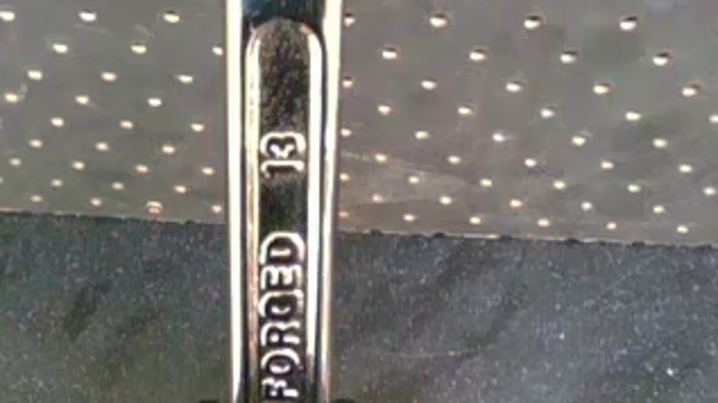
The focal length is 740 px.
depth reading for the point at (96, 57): 22.8 cm.
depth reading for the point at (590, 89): 23.5 cm.
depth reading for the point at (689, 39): 21.6 cm.
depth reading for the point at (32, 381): 27.7 cm.
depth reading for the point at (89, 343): 28.5 cm.
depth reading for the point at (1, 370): 27.8 cm.
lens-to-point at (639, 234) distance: 30.7 cm.
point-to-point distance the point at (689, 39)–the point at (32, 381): 25.6 cm.
